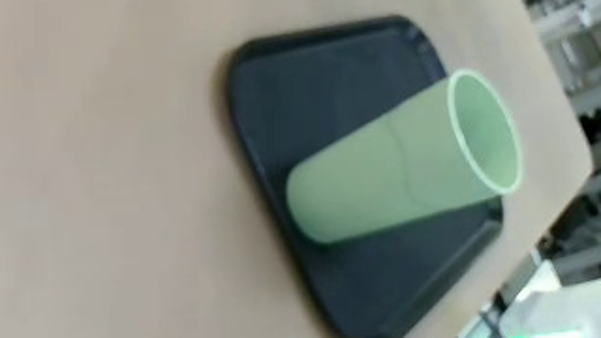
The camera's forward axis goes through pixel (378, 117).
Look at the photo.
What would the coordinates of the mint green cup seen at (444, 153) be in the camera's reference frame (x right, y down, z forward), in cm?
3.9, 2.2, 41.3
